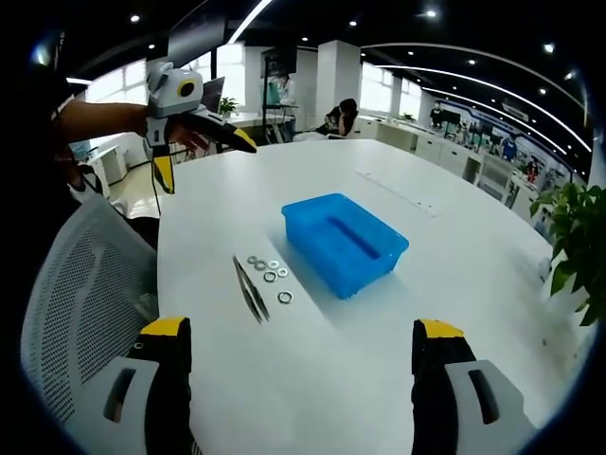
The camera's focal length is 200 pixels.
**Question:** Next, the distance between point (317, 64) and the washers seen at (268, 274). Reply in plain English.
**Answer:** Roughly 4.95 meters.

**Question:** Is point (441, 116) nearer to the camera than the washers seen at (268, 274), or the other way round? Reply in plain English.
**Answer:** The washers seen at (268, 274), it seems.

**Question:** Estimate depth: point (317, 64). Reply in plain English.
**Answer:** 3.38 meters, roughly.

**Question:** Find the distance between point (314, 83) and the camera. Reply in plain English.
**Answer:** I'd estimate 3.64 meters.

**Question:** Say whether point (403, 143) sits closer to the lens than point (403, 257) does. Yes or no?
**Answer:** No

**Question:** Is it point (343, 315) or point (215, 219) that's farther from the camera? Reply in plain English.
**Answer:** Point (215, 219) lies farther out.

